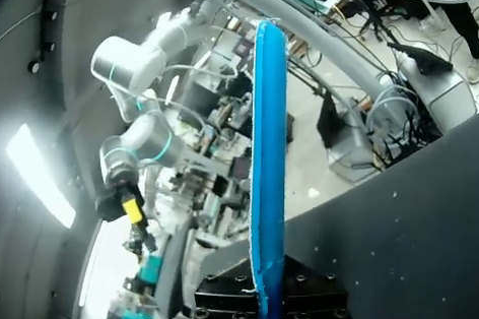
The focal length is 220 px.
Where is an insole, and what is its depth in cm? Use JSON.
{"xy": [266, 176], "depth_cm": 7.3}
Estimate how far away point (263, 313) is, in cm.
7.9
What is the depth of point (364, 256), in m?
0.202
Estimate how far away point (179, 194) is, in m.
3.894
